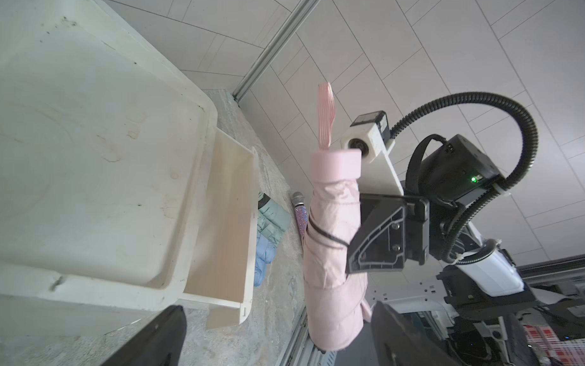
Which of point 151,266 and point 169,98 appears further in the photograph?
point 169,98

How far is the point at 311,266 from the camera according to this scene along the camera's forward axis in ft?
0.573

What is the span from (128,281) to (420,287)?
0.572 m

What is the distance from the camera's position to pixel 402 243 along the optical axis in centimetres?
21.2

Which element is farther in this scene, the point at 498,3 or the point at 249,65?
the point at 249,65

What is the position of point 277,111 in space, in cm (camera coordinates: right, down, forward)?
(-6.4, -26.1, 84.3)

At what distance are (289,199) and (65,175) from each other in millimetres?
664

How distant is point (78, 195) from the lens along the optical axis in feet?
0.531

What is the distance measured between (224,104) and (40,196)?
0.680 metres

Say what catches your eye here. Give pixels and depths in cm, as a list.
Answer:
- pink umbrella (330, 274): 16.9 cm

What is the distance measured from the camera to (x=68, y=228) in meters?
0.149

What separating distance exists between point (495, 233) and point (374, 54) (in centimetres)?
66.0

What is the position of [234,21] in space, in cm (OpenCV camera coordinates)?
(-15.6, -40.3, 57.6)

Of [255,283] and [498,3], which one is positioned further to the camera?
[498,3]

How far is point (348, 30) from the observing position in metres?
0.683

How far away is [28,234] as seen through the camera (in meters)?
0.132

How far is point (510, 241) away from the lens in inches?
28.14

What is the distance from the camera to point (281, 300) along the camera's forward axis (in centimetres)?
57.4
